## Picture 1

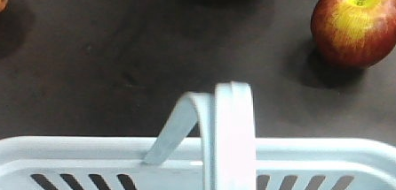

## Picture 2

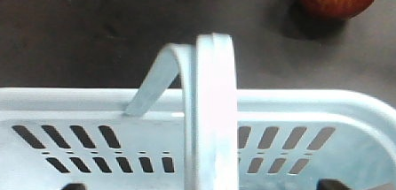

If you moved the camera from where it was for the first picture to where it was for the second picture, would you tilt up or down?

Down.

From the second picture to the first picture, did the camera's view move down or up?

Up.

